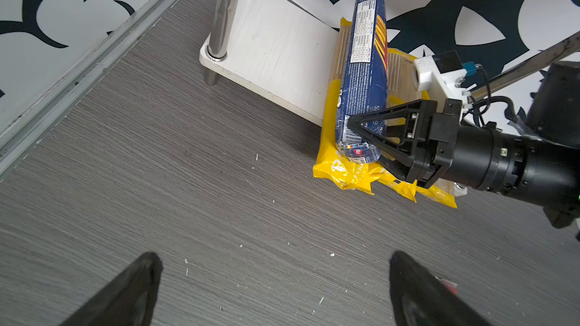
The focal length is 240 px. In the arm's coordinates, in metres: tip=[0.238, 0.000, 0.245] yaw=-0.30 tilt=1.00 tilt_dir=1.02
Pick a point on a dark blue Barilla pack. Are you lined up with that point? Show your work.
Dark blue Barilla pack: at (363, 97)
Where the gripper would land if lowered vertically: (200, 268)
Offset right in the image ≈ 0.147 m
Offset up in the image ≈ 0.165 m
Image right, in the arm's axes = (cos(yaw), sin(yaw)) = (cos(-0.30), sin(-0.30)) = (0.955, -0.296)
Image up, in the arm's axes = (-sin(yaw), cos(yaw)) = (0.296, 0.955)
Move = offset right * image right + offset up * image up = 0.147 * (0.955, -0.296) + 0.165 * (0.296, 0.955) = (0.189, 0.114) m
Target = tip + move = (0.238, 0.000) + (0.189, 0.114) = (0.427, 0.114) m
Length of the move = sqrt(0.189^2 + 0.114^2) = 0.221 m
Lined up (within 0.02 m)? 0.221 >= 0.02, so no
